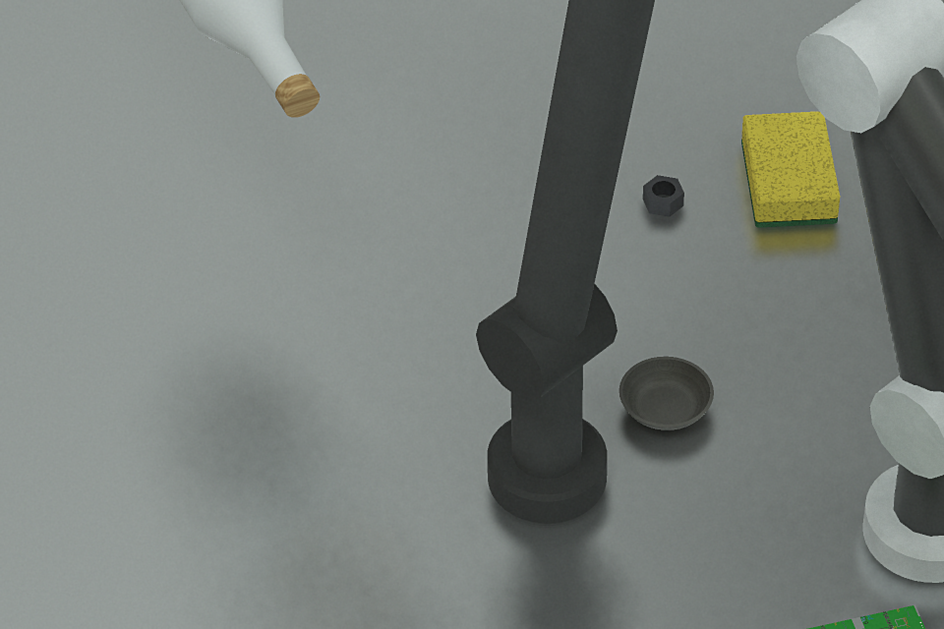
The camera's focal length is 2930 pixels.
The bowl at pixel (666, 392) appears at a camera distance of 2.43 metres.
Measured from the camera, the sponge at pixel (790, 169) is 2.56 metres away.
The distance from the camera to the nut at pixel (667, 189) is 2.59 metres.
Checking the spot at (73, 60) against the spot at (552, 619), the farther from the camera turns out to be the spot at (73, 60).
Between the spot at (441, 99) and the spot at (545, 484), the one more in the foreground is the spot at (545, 484).
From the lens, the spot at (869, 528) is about 2.30 metres away.
